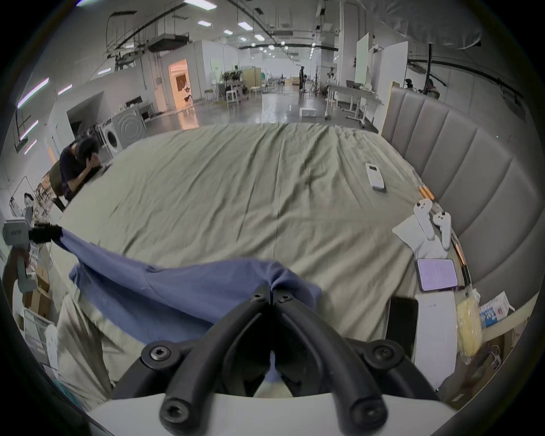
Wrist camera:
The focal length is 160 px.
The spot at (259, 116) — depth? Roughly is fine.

about 2.8 m

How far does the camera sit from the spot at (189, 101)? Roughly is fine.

about 5.4 m

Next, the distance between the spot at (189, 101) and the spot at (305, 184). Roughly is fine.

about 8.1 m

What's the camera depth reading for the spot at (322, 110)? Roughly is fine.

about 3.2 m

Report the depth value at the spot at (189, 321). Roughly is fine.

about 0.2 m

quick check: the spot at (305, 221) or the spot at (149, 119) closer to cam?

the spot at (305, 221)

